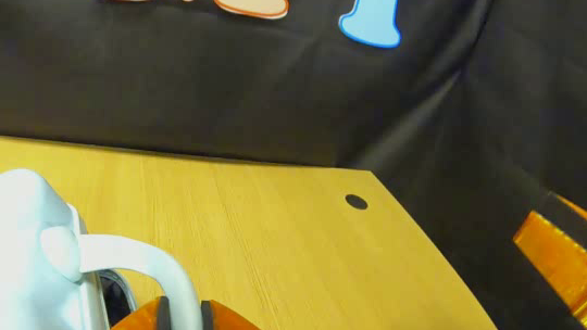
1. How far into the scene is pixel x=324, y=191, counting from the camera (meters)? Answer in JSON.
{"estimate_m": 0.75}
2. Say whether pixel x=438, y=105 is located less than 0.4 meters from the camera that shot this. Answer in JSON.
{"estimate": false}
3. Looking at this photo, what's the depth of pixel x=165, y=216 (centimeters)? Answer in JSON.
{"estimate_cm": 50}
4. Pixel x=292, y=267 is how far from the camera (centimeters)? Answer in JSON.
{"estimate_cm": 51}
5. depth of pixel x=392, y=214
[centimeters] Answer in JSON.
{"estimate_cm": 78}
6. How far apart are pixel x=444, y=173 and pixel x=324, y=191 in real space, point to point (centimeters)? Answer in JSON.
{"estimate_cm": 37}
